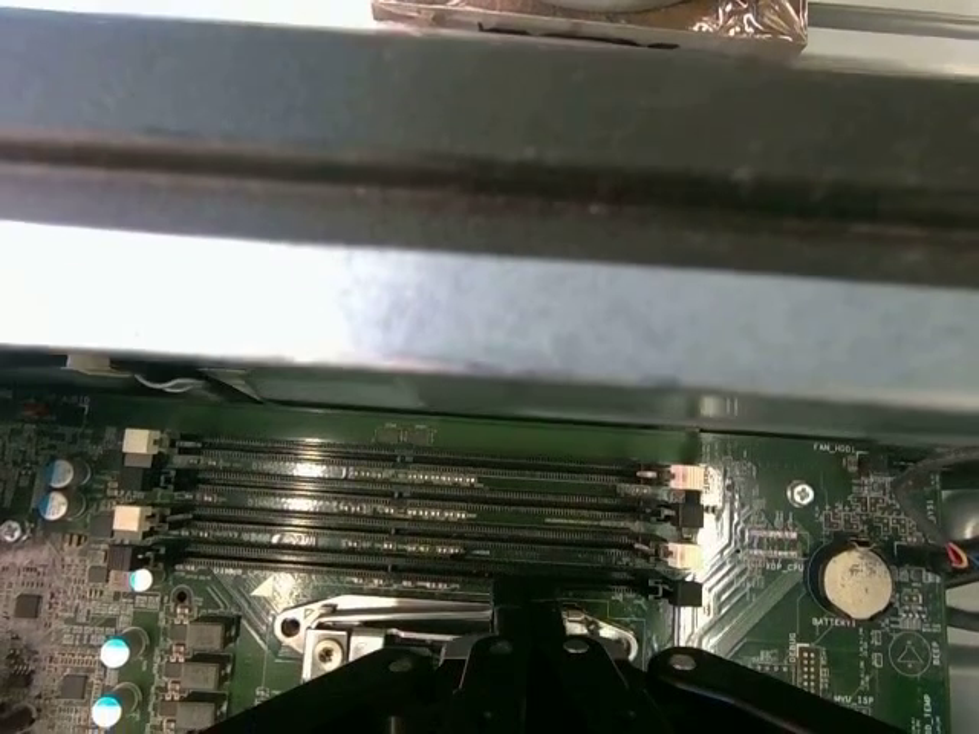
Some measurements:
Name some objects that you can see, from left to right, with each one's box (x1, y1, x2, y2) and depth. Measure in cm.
1. green motherboard: [0, 390, 948, 734], 16.4 cm
2. cylindrical capacitor: [37, 491, 86, 521], 16.6 cm
3. cylindrical capacitor: [44, 457, 92, 489], 16.7 cm
4. cylindrical capacitor: [92, 682, 142, 729], 15.9 cm
5. cylindrical capacitor: [99, 627, 148, 670], 16.1 cm
6. cylindrical capacitor: [128, 567, 154, 593], 16.4 cm
7. black memory slot: [159, 521, 656, 569], 17.3 cm
8. black memory slot: [174, 555, 491, 598], 17.2 cm
9. black memory slot: [176, 541, 672, 589], 17.3 cm
10. black cable: [890, 447, 979, 546], 18.0 cm
11. black cable: [945, 569, 979, 590], 18.8 cm

